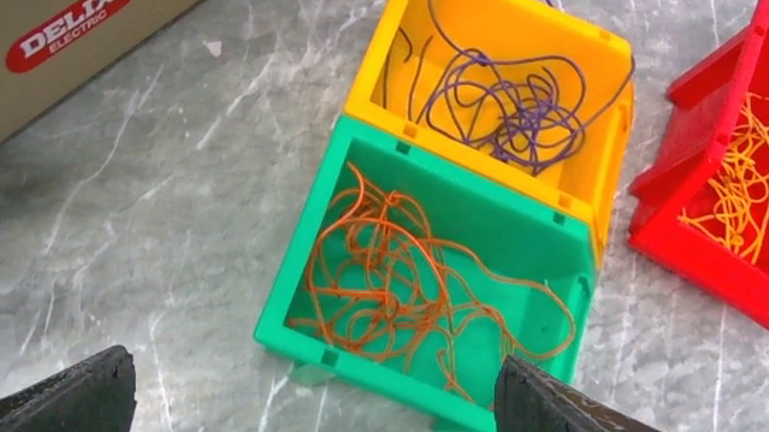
**Would a 0.087 meters advance of the TCP along its approach vector fall short of the yellow bin at (383, 54)? True or false?**
true

**Lateral offset direction of the yellow bin at (383, 54) relative to the TCP: left or right?**
right

